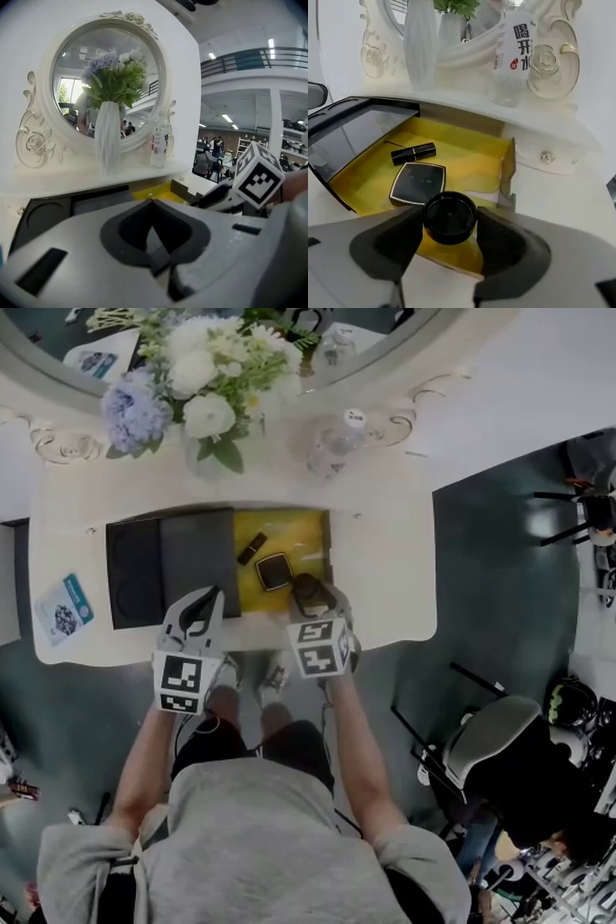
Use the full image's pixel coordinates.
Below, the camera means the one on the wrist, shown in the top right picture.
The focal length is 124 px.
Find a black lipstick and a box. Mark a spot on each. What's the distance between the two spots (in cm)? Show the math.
Black lipstick: pixel (414, 151), depth ≈ 20.0 cm
Box: pixel (470, 148), depth ≈ 23.7 cm
Offset in the image plane ≈ 9.8 cm
Depth offset = 23.7 − 20.0 = 3.7 cm
Straight-line distance = √(offset in the image plane² + depth offset²) = √(9.8² + 3.7²) = 10.5 cm
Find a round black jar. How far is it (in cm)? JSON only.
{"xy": [449, 216], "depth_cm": 9.8}
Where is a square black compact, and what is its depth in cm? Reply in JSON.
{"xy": [418, 182], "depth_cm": 15.2}
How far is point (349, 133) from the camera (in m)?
0.17
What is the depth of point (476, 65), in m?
0.26
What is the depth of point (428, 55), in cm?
22.4
